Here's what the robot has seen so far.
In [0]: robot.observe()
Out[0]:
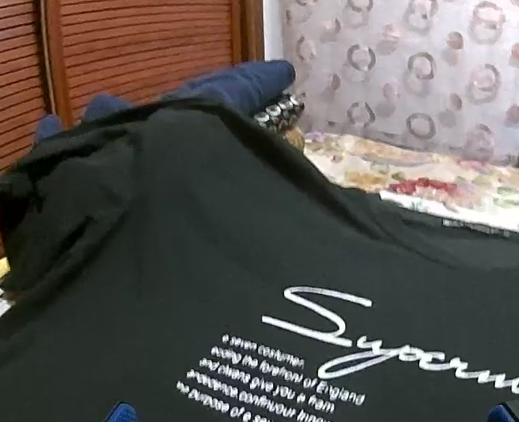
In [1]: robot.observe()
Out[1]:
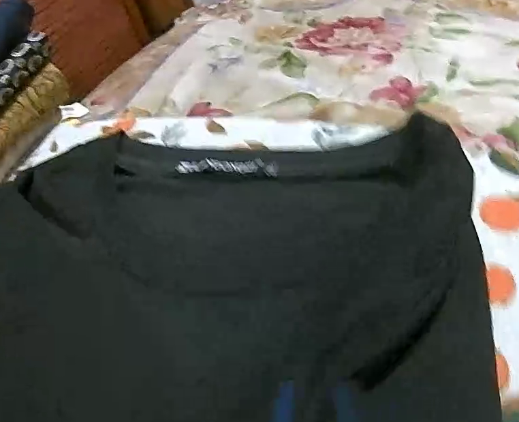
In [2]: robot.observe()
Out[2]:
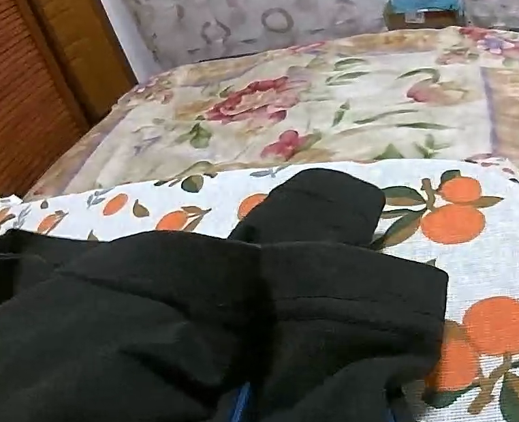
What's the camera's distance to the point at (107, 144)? 1.21m
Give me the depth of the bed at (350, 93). 0.96m
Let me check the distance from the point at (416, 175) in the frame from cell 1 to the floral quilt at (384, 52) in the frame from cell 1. 0.71m
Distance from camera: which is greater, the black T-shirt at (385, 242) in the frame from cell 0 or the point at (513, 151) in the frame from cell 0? the point at (513, 151) in the frame from cell 0
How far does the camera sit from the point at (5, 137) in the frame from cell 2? 1.08m
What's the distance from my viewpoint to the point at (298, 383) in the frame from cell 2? 0.11m
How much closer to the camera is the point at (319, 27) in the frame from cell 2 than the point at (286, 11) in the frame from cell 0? 0.41m
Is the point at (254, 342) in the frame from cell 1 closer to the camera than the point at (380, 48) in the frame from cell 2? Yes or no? yes
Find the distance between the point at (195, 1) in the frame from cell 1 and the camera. 2.10m
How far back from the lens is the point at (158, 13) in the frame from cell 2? 2.07m
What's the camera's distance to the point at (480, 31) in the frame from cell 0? 1.71m
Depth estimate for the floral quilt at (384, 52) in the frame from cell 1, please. 0.81m
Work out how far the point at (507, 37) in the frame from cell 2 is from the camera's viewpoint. 0.99m
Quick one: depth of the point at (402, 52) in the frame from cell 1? 0.80m
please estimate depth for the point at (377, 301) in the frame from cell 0 0.30m
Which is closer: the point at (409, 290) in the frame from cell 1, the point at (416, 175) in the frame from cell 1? the point at (409, 290) in the frame from cell 1
